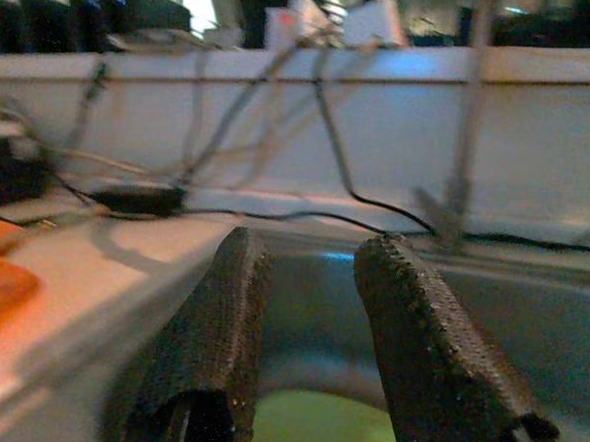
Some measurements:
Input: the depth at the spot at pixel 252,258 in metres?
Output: About 0.087 metres from the camera.
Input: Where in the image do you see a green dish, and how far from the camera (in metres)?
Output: 321,427, 0.418 metres
